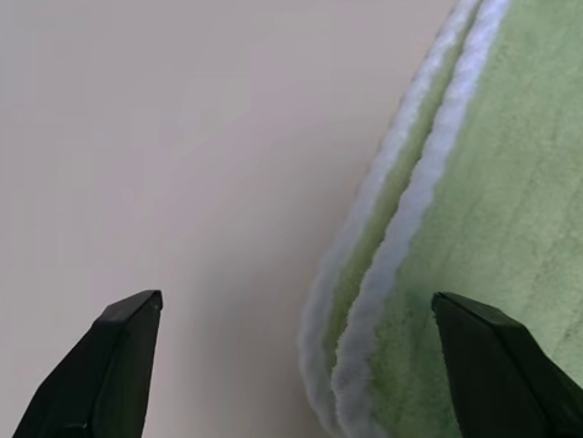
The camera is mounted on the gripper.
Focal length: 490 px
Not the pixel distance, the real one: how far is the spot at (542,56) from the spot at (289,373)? 13.3 centimetres
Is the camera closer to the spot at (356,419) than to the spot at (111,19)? yes
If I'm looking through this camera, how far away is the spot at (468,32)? 17.2 centimetres
